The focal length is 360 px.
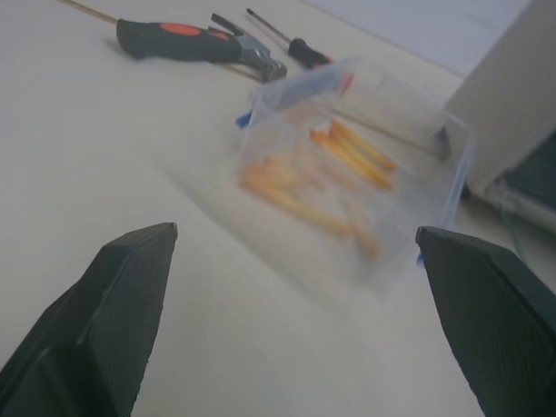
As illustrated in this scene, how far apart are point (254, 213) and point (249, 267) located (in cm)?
3.8

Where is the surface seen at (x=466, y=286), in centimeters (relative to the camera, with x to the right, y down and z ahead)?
(4.1, 1.7, 7.8)

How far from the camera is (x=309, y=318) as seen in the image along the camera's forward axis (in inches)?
6.71

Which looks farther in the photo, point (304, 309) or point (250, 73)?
point (250, 73)

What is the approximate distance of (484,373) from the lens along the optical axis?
7.1 cm

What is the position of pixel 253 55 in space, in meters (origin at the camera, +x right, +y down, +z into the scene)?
(-0.023, -0.143, 0.336)

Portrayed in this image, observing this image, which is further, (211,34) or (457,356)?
(211,34)

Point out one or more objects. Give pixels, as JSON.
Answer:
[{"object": "food container", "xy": [347, 166]}]

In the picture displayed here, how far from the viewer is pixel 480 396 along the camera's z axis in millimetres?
72

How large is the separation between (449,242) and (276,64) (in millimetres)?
300

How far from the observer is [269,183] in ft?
0.738

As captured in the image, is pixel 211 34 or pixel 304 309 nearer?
pixel 304 309

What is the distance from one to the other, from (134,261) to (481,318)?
2.81 inches

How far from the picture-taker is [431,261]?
0.095 meters

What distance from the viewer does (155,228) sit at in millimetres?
90

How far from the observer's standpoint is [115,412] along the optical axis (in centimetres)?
6.3

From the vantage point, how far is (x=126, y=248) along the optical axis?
0.072 m
